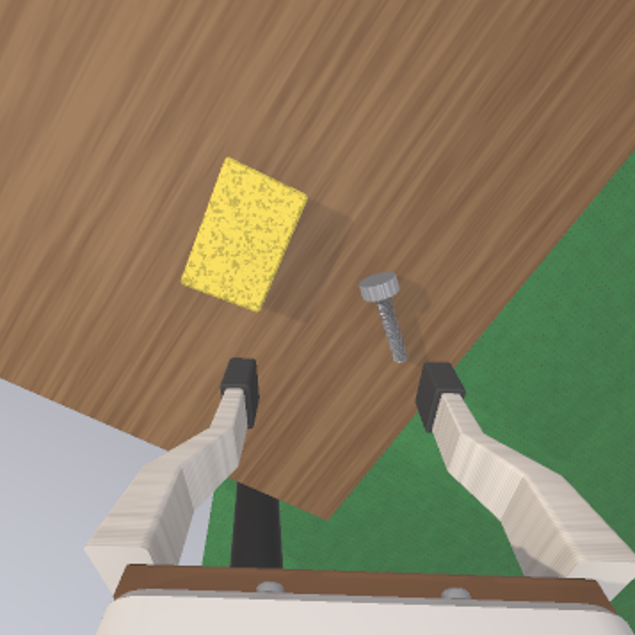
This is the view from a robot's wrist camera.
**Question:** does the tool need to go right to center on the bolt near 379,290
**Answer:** yep

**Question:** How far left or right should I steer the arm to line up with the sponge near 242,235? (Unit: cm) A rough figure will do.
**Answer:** 6 cm to the left

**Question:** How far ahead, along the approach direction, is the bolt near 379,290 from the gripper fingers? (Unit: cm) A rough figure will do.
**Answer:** 12 cm

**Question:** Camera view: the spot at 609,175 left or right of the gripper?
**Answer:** right

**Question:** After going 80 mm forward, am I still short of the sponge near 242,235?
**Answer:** yep

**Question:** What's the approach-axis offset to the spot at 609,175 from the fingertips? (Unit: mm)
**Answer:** 195 mm

